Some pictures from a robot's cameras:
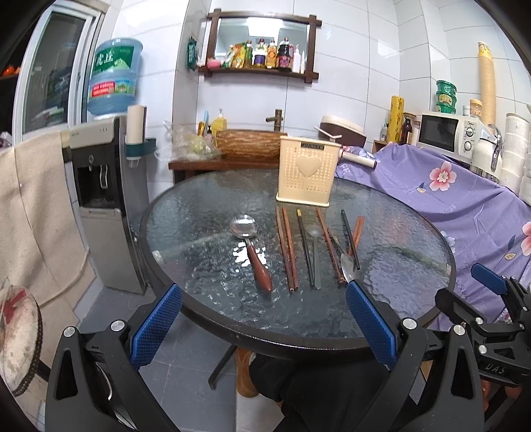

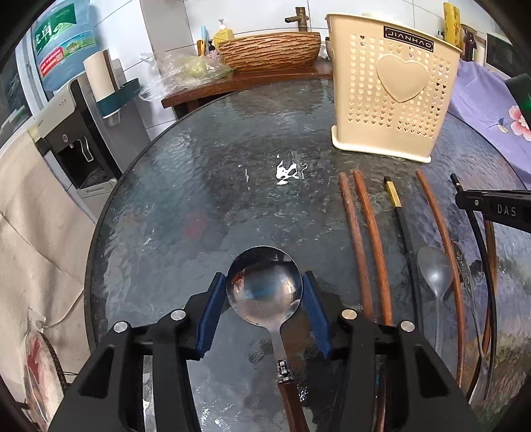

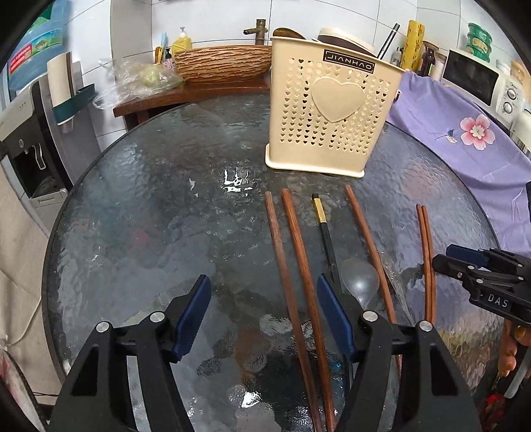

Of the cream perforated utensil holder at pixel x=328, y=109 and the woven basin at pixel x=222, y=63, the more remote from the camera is the woven basin.
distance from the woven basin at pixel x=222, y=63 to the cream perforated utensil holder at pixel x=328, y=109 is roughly 529 millimetres
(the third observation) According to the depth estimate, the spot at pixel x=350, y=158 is 226 millimetres from the camera.
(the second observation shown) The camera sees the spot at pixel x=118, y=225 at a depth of 191 millimetres.
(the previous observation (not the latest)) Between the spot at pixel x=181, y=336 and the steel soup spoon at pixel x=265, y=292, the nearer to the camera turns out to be the spot at pixel x=181, y=336.
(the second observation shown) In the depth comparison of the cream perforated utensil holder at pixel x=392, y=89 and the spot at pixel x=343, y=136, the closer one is the cream perforated utensil holder at pixel x=392, y=89.
